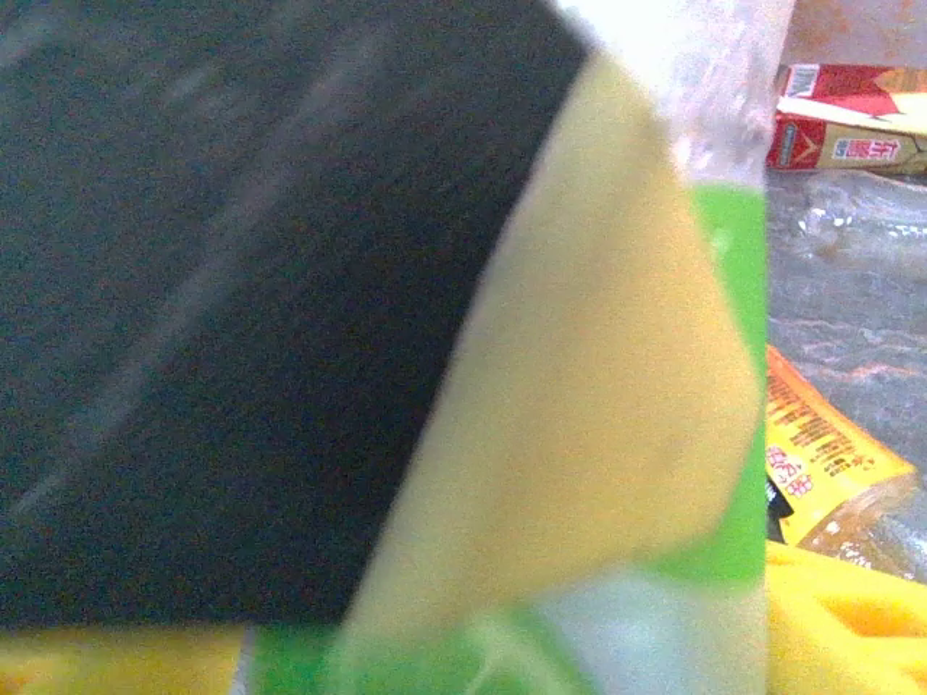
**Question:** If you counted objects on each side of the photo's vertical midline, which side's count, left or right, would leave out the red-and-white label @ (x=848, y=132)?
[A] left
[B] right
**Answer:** [A] left

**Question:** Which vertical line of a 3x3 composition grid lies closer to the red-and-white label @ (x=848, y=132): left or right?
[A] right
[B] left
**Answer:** [A] right

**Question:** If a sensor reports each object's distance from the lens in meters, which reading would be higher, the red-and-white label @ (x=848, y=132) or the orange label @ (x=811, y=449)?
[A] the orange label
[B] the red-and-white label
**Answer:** [B] the red-and-white label

